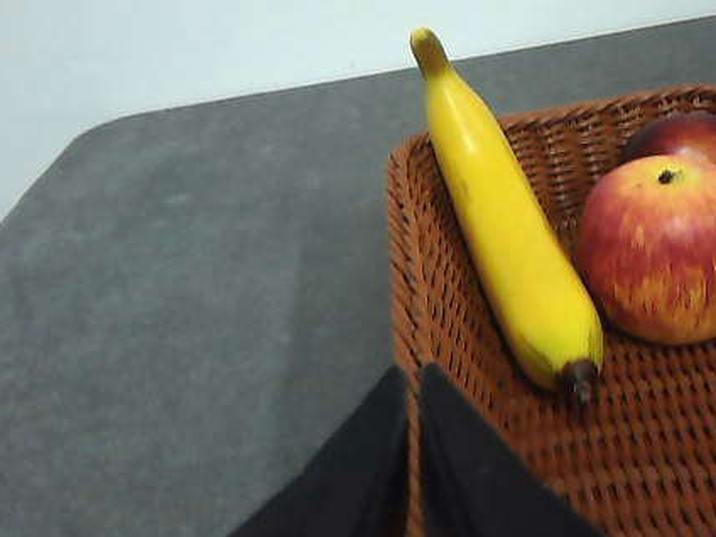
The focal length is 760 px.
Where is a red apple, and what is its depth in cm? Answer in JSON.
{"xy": [671, 245], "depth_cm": 28.6}
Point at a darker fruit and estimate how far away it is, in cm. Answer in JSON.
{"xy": [698, 141], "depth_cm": 34.0}
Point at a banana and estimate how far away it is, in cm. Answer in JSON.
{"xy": [510, 220], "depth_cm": 33.5}
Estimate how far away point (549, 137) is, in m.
0.417
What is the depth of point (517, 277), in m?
0.305
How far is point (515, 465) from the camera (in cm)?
8.9
